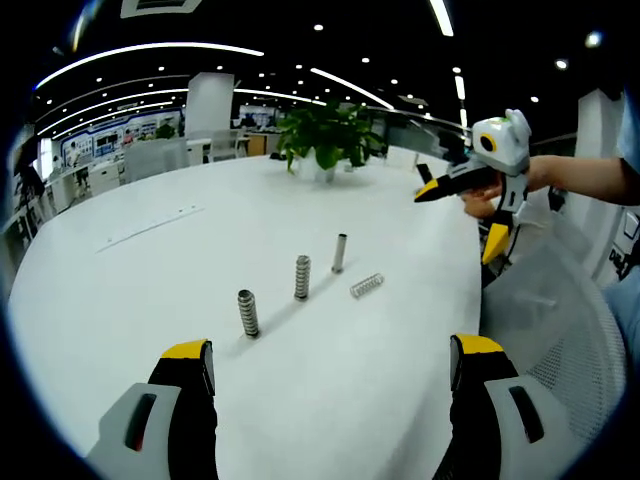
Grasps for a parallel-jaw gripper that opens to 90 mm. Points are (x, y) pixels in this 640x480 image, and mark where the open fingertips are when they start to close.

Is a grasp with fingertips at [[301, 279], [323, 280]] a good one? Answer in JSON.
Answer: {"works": false, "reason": "finger_hits_object"}

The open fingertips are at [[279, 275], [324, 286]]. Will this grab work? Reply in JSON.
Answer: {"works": true}

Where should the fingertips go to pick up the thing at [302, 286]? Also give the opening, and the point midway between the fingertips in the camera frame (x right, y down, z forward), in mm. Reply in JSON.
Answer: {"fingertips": [[284, 269], [320, 289]], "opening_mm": 52, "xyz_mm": [-31, 42, 241]}

